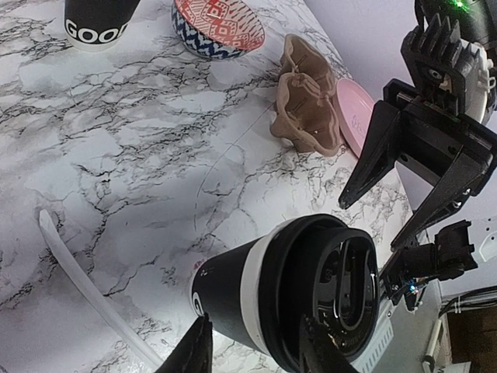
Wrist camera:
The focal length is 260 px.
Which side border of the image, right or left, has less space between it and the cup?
left
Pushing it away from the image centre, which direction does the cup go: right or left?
left
